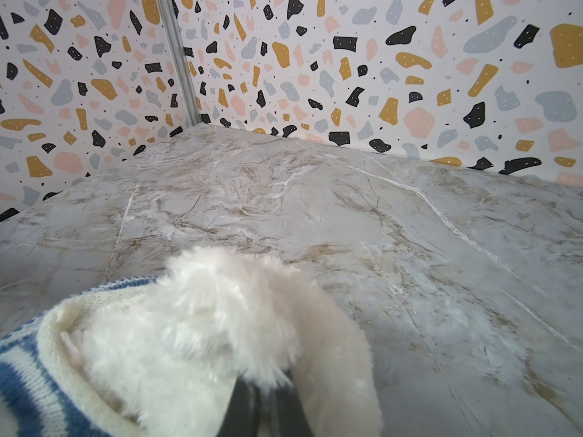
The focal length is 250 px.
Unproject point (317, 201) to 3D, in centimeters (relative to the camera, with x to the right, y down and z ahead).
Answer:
(4.3, -2.9, 45.4)

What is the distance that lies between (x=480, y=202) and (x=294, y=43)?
1.625 ft

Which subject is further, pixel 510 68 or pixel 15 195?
pixel 15 195

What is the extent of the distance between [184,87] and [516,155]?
87.9 centimetres

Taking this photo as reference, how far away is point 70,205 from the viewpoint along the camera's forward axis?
476mm

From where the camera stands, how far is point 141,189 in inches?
20.21

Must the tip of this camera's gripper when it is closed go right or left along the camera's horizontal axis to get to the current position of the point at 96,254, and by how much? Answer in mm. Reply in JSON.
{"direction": "left", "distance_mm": 307}

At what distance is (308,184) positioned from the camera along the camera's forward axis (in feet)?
1.631

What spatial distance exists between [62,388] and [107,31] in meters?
0.801

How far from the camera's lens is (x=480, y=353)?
0.853 ft

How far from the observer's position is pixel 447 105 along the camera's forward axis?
1.700 ft

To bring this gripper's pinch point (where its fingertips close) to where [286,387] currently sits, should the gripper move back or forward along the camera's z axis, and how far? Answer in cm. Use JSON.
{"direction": "back", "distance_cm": 2.3}

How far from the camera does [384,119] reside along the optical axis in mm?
586

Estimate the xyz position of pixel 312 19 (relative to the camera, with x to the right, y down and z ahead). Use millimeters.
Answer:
(43, -411, 545)

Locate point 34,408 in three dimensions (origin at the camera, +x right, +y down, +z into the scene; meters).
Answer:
(-0.113, 0.079, 0.097)

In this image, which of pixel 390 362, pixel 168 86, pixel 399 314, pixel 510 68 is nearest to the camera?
pixel 390 362

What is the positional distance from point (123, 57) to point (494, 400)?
930 mm

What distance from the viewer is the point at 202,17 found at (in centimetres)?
65.3

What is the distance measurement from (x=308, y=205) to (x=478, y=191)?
0.944ft

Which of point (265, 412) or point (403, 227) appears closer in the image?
point (265, 412)

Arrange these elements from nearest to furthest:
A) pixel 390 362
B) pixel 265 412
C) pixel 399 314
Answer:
pixel 265 412 → pixel 390 362 → pixel 399 314

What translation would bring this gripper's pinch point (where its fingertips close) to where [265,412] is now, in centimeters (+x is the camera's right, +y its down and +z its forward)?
(0.5, 0.1, -2.6)

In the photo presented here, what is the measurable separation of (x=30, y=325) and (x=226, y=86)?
76.0 cm

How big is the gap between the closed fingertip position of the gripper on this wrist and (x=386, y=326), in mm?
224

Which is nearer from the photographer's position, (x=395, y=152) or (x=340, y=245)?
(x=340, y=245)

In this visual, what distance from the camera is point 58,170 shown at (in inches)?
21.91

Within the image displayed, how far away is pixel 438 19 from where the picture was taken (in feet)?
1.515
